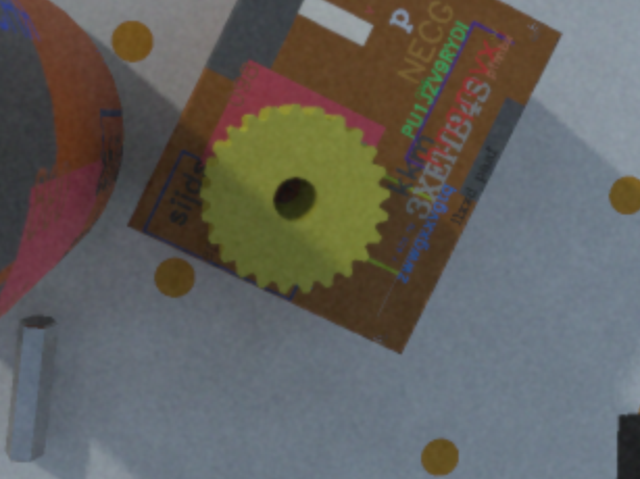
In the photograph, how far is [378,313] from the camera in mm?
133

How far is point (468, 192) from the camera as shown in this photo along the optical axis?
0.131 metres

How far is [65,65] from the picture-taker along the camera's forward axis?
3.91 inches

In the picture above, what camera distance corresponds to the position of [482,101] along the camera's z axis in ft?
0.421

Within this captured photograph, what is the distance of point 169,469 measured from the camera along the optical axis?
17.4 cm

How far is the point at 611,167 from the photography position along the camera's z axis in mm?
178

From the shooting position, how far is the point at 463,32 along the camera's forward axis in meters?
0.125

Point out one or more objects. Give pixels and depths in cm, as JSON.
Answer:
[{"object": "gear", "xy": [313, 217], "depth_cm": 10.5}, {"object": "box", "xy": [370, 67], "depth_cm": 12.4}]

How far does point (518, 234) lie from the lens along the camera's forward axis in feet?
0.581
